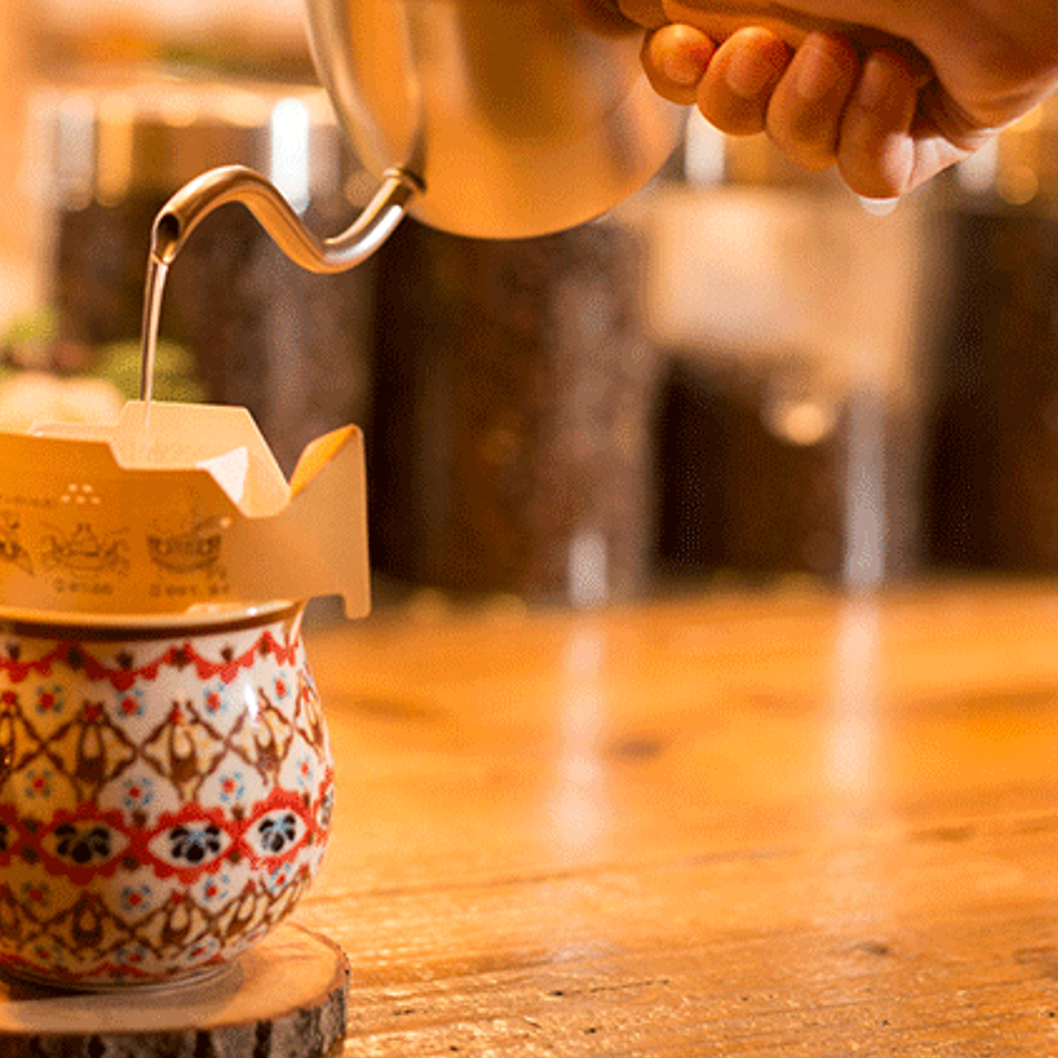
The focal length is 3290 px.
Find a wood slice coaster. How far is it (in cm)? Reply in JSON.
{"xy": [99, 1029], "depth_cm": 70.0}
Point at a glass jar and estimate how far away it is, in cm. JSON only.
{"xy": [790, 367], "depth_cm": 123.4}
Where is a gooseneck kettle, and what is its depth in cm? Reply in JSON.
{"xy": [472, 16], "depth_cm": 74.6}
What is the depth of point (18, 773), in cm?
69.4
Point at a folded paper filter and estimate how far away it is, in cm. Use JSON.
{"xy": [124, 515], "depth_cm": 69.3}
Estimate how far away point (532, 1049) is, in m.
0.73
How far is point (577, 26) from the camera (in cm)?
75.5
